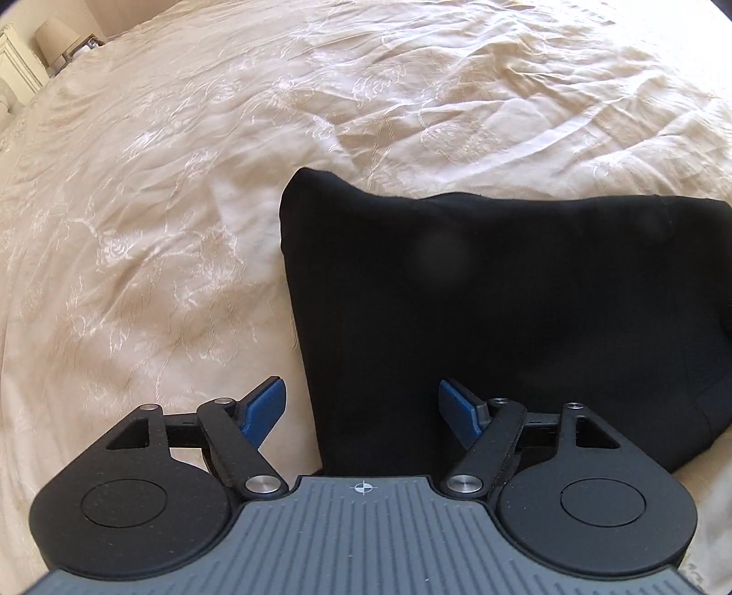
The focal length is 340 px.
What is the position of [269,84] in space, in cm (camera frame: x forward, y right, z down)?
(27.3, -9.2, -21.8)

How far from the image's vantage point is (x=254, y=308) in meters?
0.19

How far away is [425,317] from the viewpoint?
0.15 m

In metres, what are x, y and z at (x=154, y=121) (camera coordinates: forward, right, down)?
(0.302, -0.246, -0.219)

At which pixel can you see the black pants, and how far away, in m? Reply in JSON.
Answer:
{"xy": [494, 311], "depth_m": 0.144}

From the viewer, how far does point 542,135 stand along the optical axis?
211 mm

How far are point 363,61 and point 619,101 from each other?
26.1 centimetres

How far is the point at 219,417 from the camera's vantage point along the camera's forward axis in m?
0.09

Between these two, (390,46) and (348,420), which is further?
(390,46)

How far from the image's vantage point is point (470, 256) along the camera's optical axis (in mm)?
149

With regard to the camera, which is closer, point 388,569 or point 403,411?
point 388,569

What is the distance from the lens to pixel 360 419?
140 mm

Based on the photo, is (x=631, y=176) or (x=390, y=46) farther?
(x=390, y=46)

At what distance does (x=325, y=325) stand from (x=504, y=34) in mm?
389

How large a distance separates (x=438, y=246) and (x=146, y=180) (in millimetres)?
267

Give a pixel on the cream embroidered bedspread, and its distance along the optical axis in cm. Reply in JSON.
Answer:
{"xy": [160, 206], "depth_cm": 23.2}

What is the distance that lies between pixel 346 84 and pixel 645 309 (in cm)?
28.2

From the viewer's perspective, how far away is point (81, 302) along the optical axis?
213 mm

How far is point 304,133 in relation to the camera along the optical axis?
23.4cm
